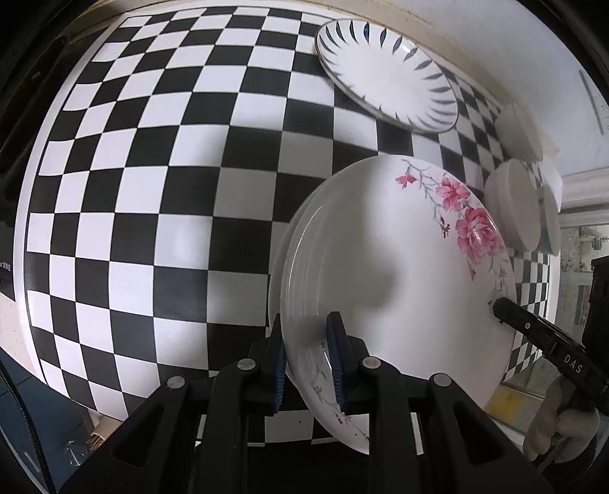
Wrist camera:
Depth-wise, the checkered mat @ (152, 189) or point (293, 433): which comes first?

checkered mat @ (152, 189)

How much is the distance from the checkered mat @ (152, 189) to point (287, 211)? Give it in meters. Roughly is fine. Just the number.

0.11

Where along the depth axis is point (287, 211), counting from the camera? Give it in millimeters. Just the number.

180

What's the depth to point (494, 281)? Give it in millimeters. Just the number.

166

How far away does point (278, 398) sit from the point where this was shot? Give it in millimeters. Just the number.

71

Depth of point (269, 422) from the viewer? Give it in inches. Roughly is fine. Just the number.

7

